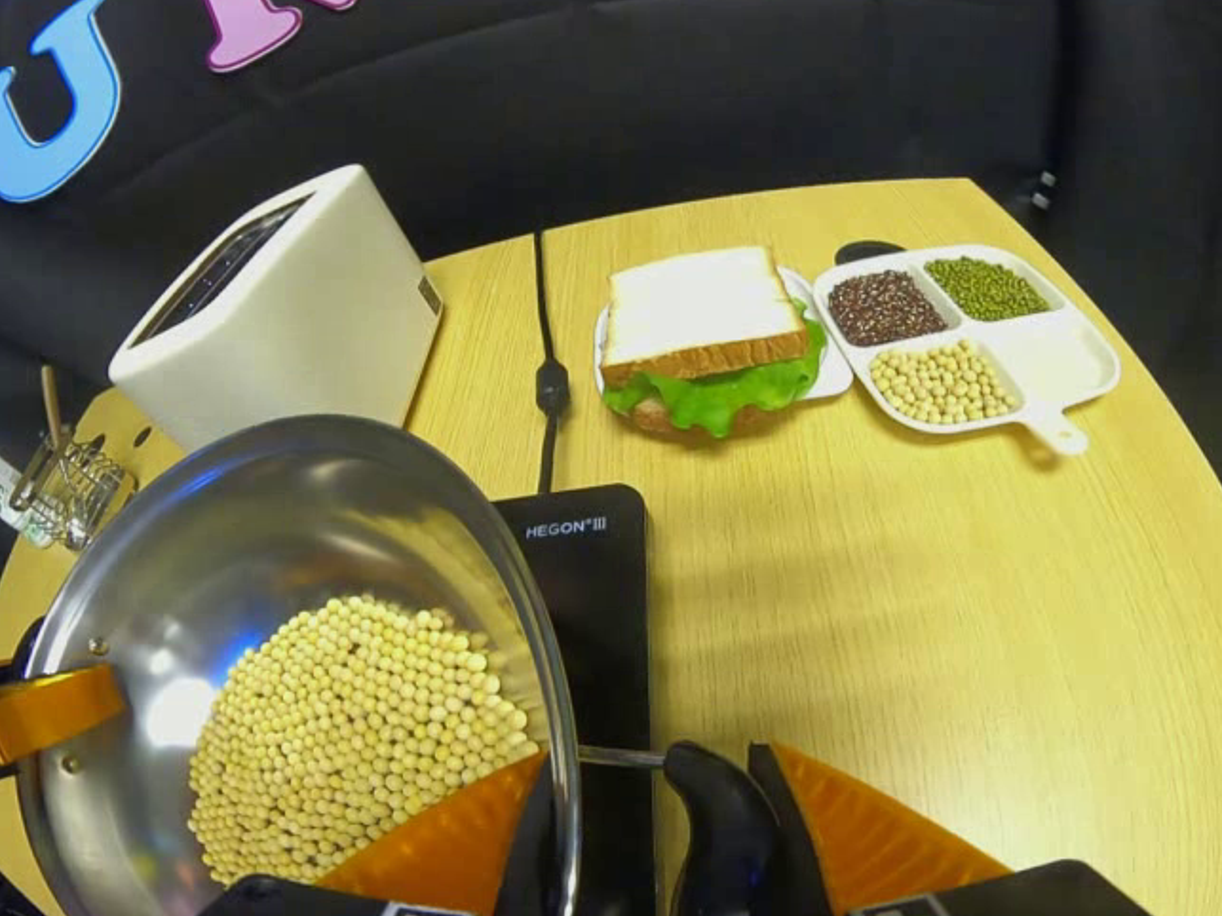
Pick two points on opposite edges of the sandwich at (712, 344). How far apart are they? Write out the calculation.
Actual span ≈ 10.5 cm
Endpoints: (601, 360), (820, 329)
Span in pixels = sqrt((820 - 601)^2 + (360 - 329)^2) = 221 px
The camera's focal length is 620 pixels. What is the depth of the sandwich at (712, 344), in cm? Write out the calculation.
Depth = focal length * actual span / span in pixels = 620 * 10.5 / 221 = 29.5 cm
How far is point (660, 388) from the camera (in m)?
0.28
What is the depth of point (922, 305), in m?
0.32
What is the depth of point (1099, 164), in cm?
50.3
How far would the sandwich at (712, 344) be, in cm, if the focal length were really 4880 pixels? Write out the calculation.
Depth = focal length * actual span / span in pixels = 4880 * 10.5 / 221 = 231.9 cm
